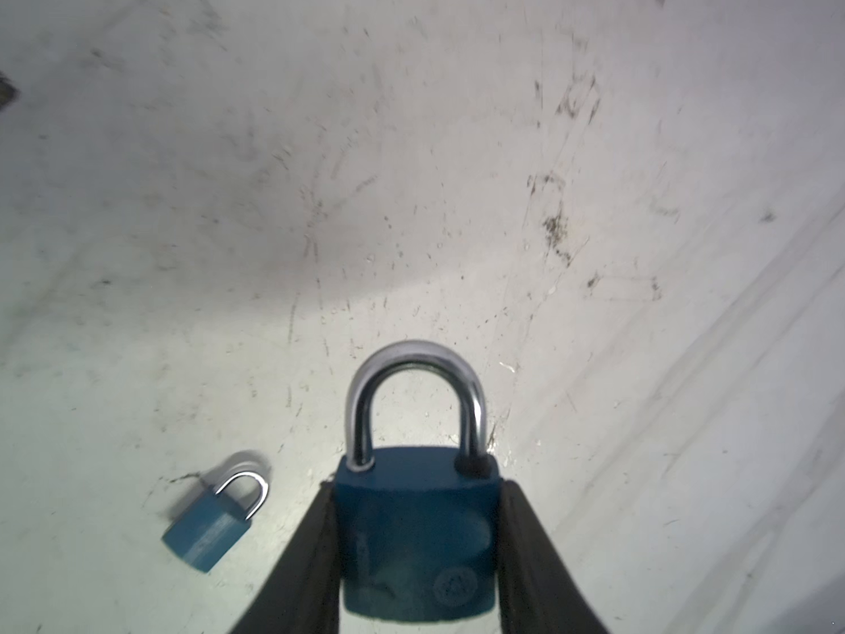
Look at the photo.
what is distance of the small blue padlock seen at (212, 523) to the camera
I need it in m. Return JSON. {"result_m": 0.161}
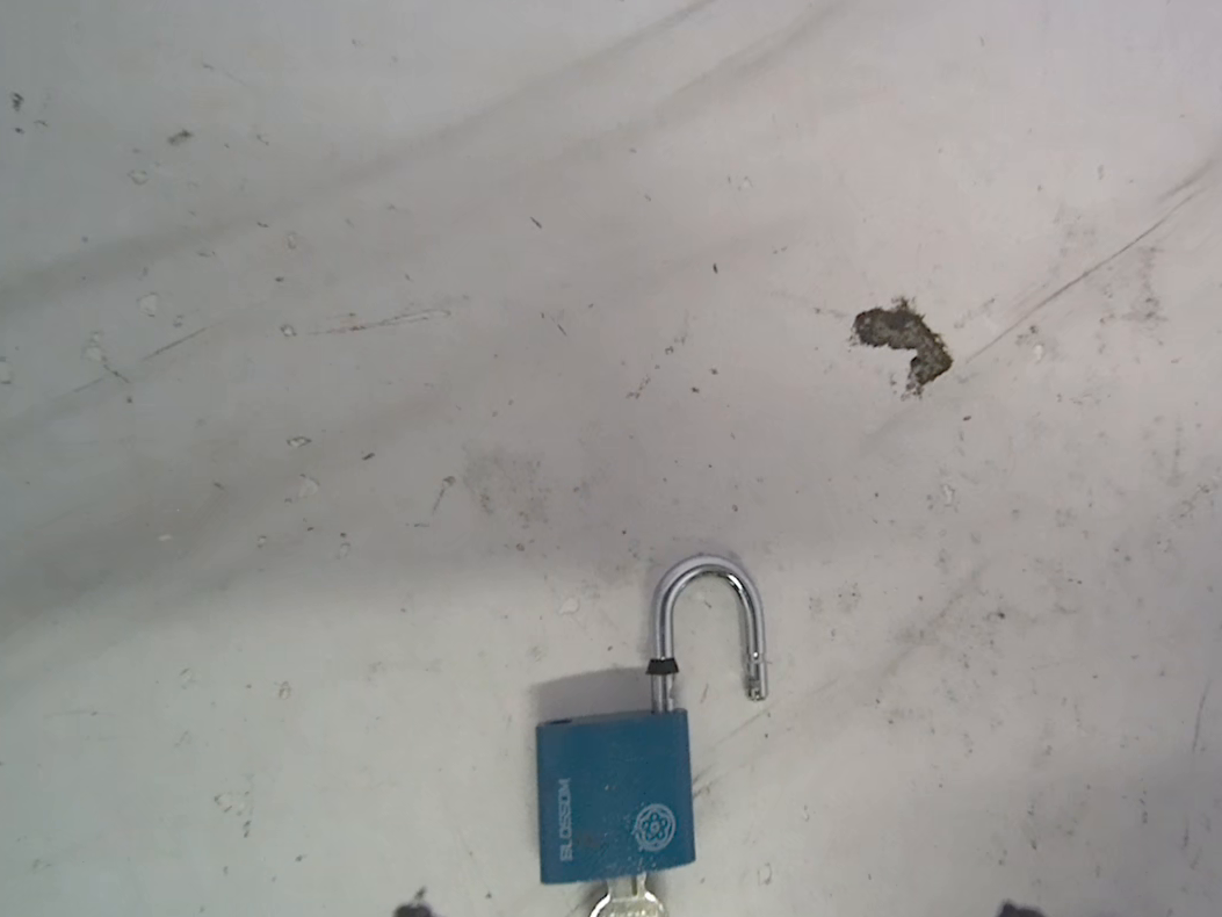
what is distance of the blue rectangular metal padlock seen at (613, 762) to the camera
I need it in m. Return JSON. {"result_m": 0.189}
